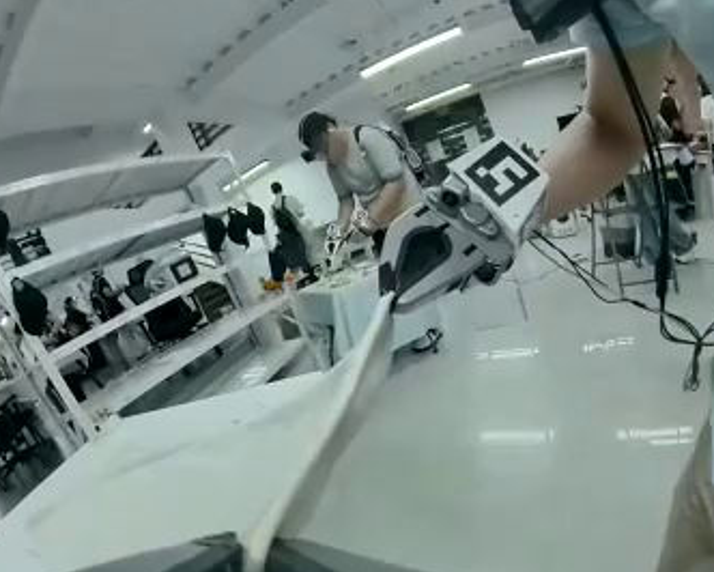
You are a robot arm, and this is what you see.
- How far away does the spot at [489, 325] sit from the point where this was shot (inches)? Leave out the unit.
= 95.7
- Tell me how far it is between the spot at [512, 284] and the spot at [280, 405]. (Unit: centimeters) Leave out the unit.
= 297.7
